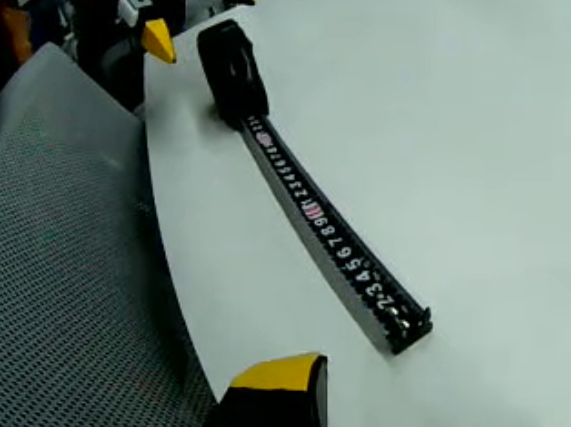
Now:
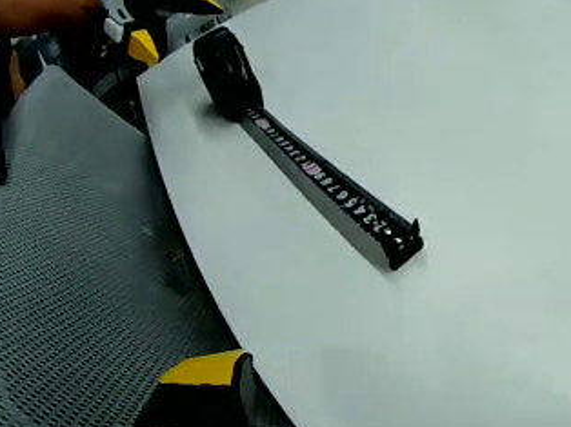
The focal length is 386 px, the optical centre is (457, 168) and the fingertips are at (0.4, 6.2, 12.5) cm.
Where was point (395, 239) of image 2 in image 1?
[401, 322]
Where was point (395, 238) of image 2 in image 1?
[401, 321]
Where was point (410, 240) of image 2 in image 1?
[417, 326]
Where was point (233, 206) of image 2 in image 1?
[222, 238]
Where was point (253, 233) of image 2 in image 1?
[241, 277]
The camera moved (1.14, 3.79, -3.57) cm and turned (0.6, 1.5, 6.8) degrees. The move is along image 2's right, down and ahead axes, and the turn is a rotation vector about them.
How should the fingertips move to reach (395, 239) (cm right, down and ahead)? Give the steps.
Match in image 1: (401, 322)
Lens distortion: too large to triangulate
Estimated depth ≈ 20.6 cm
Right of the camera = (x − centre x) × depth / focal length = (395 − 457) × 20.6 / 386 = -3.3 cm
Down from the camera = (y − centre y) × depth / focal length = (239 − 168) × 20.6 / 386 = 3.8 cm
Offset = (right, down, depth) − fingertips = (-3.3, 3.8, 20.6) − (0.4, 6.2, 12.5) = (-3.7, -2.4, 8.1) cm
Is that point where the fingertips would close? no
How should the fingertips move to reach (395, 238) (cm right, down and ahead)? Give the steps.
Match in image 1: (401, 321)
Lens distortion: too large to triangulate
Estimated depth ≈ 20.7 cm
Right of the camera ≈ -3.4 cm
Down from the camera ≈ 3.9 cm
Offset = (right, down, depth) − fingertips = (-3.4, 3.9, 20.7) − (0.4, 6.2, 12.5) = (-3.8, -2.3, 8.2) cm
Is that point where the fingertips would close? no
